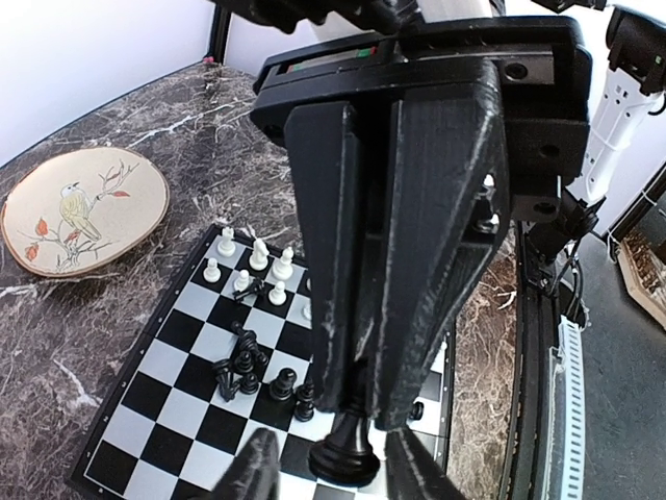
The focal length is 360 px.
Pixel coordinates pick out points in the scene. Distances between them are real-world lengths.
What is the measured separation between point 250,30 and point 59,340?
0.73 meters

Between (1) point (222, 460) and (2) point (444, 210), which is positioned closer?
(2) point (444, 210)

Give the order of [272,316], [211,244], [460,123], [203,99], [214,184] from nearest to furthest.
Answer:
[460,123] < [272,316] < [211,244] < [214,184] < [203,99]

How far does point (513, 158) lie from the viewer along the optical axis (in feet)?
0.32

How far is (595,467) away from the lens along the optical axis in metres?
0.28

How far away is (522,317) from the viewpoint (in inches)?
16.49

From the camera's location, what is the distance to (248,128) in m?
0.53

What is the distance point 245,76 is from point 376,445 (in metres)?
0.69

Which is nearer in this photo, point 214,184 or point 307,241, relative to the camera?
point 307,241

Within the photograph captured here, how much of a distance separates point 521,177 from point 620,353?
56.1cm

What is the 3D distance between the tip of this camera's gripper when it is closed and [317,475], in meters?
0.01

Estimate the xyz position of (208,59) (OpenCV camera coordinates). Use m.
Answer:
(-0.259, -0.429, 0.695)

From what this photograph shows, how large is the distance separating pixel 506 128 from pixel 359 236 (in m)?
0.05

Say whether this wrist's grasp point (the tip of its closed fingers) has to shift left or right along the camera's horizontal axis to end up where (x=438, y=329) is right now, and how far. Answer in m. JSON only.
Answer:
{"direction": "right", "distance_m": 0.028}

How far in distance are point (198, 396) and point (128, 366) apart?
0.06 m

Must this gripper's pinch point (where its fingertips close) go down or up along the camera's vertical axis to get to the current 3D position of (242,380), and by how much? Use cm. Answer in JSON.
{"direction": "down", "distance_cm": 4.4}

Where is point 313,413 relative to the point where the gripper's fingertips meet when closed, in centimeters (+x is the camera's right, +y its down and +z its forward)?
(-1.1, 7.0, 16.5)

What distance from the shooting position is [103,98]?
0.51 metres

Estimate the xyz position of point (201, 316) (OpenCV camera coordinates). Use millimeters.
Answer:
(-106, 55, 292)

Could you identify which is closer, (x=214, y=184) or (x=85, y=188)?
(x=85, y=188)

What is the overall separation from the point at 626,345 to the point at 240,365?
61.3 centimetres

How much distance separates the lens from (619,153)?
31.3 cm

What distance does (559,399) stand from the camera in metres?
0.34

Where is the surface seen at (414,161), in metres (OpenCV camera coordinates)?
(0.019, -0.019, 0.072)

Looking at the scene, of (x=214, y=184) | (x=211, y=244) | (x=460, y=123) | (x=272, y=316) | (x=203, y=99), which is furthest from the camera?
(x=203, y=99)

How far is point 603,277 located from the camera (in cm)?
55.1

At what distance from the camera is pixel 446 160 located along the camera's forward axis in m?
0.07
